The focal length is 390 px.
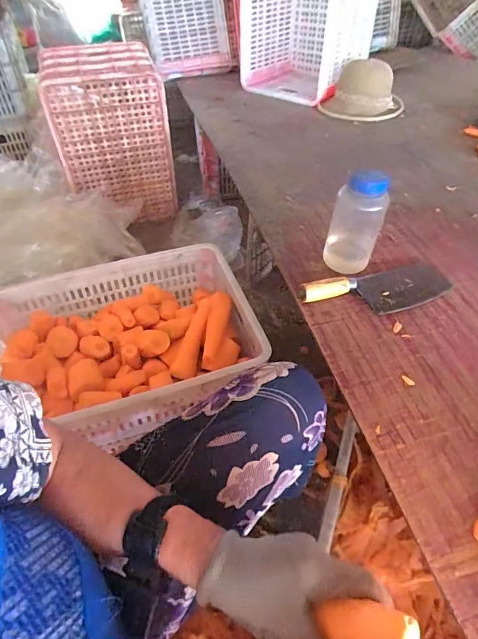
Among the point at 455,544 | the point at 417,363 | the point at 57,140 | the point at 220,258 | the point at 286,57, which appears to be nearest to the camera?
the point at 455,544

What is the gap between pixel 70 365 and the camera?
75.6 cm

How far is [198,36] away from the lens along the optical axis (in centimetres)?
153.6

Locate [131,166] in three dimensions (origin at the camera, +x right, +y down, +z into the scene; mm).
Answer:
(-343, -489, 1240)

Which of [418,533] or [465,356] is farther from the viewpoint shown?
[465,356]

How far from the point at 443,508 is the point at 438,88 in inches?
54.56

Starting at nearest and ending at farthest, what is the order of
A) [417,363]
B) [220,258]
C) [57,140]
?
[417,363]
[220,258]
[57,140]

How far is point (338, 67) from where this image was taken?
1249 millimetres

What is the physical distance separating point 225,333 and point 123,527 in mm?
485

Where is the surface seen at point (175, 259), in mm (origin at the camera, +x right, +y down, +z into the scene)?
(-141, -132, 860)

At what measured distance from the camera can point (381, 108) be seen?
1.202 m

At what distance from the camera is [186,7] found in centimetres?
148.0

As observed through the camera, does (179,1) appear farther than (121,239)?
Yes

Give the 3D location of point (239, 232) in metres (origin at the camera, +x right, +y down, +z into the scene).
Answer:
(0.000, -0.278, 1.245)

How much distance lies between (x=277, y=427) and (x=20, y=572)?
25.2 cm

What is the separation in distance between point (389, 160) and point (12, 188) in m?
1.094

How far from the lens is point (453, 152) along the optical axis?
1.047m

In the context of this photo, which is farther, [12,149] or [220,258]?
[12,149]

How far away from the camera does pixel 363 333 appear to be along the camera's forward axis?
2.009 feet

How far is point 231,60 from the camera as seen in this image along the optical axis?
1.572 m

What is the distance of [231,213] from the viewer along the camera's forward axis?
3.960 feet

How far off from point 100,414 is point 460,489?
19.51 inches

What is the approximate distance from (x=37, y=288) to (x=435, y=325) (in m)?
0.757
